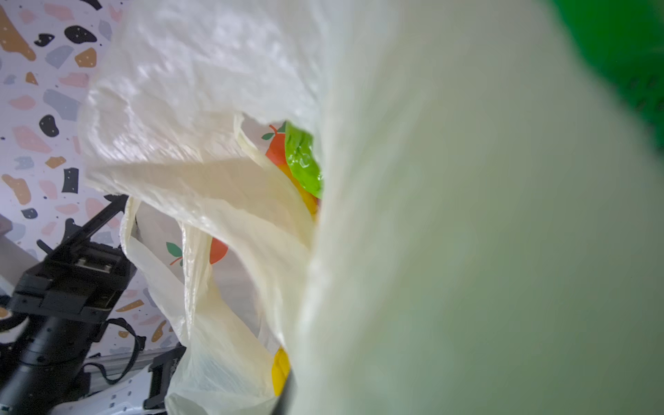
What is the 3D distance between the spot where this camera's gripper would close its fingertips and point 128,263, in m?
0.257

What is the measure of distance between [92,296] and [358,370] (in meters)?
0.278

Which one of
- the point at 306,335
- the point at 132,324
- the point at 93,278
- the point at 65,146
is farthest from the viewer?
the point at 132,324

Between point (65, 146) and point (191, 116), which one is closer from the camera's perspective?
point (191, 116)

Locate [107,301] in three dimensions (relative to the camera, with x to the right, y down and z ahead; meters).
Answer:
(-0.213, 0.087, 0.225)

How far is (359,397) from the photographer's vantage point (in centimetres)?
6.4

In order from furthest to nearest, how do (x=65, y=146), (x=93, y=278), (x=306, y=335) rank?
(x=65, y=146) → (x=93, y=278) → (x=306, y=335)

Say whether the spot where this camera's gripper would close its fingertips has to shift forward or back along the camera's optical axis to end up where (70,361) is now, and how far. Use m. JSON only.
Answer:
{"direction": "forward", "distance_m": 0.135}

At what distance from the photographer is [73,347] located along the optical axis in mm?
226

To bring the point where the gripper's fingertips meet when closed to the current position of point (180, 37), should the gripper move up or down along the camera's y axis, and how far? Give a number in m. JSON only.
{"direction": "up", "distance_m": 0.091}

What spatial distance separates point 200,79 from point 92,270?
271 millimetres

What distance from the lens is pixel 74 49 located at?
17.63 inches

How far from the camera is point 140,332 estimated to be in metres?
0.639

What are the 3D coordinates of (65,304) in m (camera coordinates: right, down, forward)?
(-0.230, 0.081, 0.204)

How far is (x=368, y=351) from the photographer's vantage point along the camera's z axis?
0.065 meters

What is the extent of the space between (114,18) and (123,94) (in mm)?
611

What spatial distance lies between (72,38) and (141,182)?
61.7 cm

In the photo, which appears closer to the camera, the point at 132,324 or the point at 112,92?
the point at 112,92

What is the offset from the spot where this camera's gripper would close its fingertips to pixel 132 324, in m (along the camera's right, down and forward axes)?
(-0.523, 0.249, 0.530)

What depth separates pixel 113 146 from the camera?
88 mm

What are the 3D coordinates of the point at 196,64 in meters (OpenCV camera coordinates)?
(-0.035, -0.035, 0.062)

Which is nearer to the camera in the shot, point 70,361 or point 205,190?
point 205,190

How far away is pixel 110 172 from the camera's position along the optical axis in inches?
3.61

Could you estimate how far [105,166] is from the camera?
9.2 centimetres

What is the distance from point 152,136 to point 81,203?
0.641m

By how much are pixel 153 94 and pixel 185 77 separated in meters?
0.018

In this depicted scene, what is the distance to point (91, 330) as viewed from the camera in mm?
234
